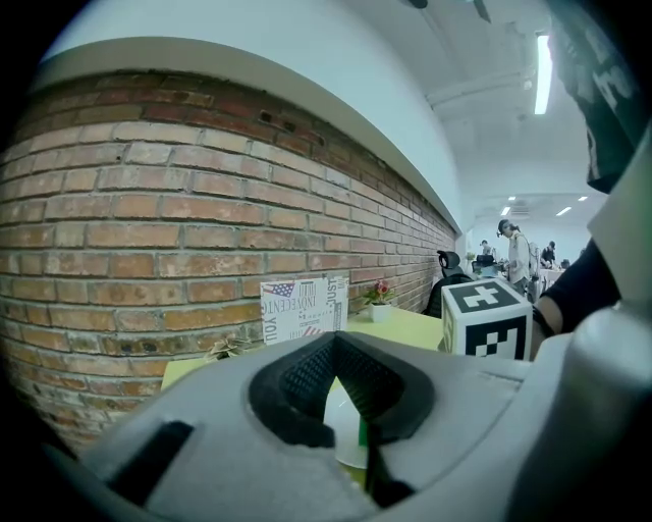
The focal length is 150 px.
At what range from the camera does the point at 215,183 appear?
276mm

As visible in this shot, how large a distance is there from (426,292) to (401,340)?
40.37 inches

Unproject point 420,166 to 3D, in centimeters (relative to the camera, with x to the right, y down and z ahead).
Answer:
(47.4, -48.8, 67.8)

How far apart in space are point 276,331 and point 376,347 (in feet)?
1.090

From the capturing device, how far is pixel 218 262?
29.4 centimetres

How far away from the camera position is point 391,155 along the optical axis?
572 millimetres

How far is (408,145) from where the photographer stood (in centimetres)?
58.4

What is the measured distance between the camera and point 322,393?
0.083 m

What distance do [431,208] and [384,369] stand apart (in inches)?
61.71

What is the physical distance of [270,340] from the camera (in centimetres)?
33.5

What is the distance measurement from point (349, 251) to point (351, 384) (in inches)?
19.17

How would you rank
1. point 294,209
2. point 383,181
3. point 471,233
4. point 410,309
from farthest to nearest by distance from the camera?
1. point 471,233
2. point 410,309
3. point 383,181
4. point 294,209

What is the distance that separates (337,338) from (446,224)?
7.560 feet

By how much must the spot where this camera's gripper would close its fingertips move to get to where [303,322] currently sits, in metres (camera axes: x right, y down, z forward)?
(-0.081, 0.117, 0.275)

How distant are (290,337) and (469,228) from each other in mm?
3469

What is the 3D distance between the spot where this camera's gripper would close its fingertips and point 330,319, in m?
0.349

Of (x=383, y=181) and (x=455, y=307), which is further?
(x=383, y=181)

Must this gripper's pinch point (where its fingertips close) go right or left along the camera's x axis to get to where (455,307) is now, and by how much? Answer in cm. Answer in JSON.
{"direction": "right", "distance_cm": 9.2}

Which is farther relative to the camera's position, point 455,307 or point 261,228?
point 261,228

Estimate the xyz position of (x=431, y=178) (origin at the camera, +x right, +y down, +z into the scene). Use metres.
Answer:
(0.637, -0.505, 0.809)

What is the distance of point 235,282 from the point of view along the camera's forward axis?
1.047 feet

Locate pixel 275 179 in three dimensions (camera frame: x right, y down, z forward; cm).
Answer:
(-14.6, -20.8, 36.7)

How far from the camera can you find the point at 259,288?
355 mm

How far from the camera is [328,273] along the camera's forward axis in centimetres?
49.5

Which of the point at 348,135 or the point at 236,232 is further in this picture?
the point at 348,135

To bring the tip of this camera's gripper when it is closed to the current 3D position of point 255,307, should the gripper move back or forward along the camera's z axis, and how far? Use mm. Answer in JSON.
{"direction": "forward", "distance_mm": 238}

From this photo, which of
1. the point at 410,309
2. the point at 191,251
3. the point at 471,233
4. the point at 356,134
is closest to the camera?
the point at 191,251
